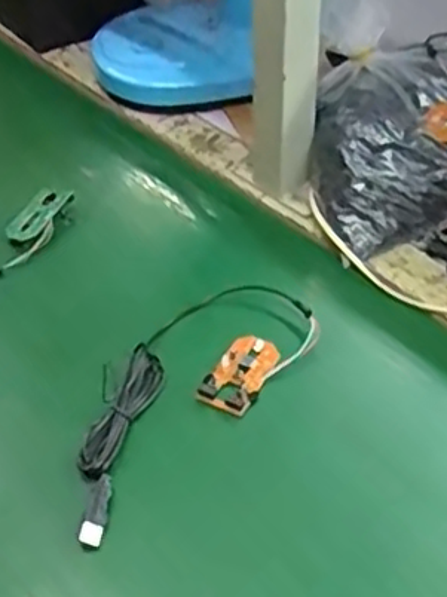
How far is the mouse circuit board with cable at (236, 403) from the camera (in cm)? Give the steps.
Edge pixels: (78, 532), (314, 315)
Real span ≈ 22.2 cm
Apparent span = sqrt((314 - 78)^2 + (532 - 315)^2) = 321 px
Focal length ≈ 850 px
Depth = focal length * real span / apparent span = 850 * 22.2 / 321 = 58.8 cm
